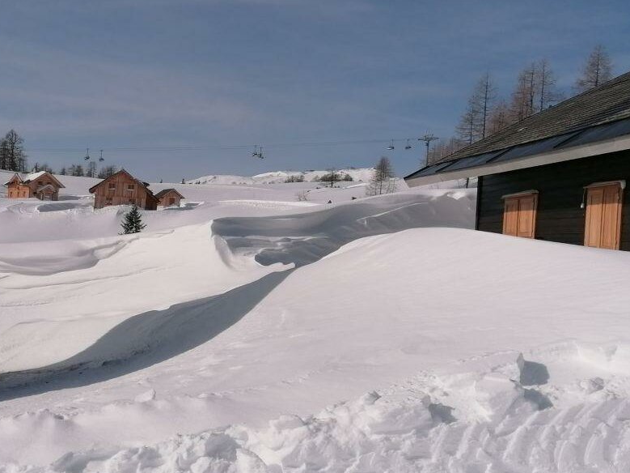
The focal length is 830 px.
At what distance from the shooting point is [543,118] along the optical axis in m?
18.4

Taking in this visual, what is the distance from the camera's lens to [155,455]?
483 centimetres

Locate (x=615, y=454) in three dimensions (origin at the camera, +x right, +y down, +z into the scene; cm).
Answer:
(173, 126, 495)

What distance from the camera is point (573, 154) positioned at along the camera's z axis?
12.5 metres

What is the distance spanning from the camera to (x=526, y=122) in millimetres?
19358

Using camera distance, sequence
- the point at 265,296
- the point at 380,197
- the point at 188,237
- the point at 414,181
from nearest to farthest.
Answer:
the point at 265,296, the point at 414,181, the point at 188,237, the point at 380,197

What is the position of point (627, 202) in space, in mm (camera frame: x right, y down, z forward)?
(4689, -506, 12880)

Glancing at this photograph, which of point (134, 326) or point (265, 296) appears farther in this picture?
point (134, 326)

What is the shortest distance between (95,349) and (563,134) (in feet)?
29.5

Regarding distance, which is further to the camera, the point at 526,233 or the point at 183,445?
the point at 526,233

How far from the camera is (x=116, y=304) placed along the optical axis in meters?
19.7

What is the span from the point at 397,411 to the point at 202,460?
1314mm

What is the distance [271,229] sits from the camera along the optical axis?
29495mm

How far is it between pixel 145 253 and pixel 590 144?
55.9 feet

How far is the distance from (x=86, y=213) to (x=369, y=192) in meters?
33.6

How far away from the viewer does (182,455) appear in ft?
15.7

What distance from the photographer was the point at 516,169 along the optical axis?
15.7 meters

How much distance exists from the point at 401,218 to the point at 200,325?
22.7 meters

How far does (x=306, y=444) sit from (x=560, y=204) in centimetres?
1122

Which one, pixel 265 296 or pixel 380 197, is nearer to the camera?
pixel 265 296

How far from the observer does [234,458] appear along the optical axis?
483 centimetres

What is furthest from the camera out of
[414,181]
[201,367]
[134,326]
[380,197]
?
[380,197]

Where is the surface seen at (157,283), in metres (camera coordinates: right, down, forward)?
(-4.09, 1.20, 21.21)
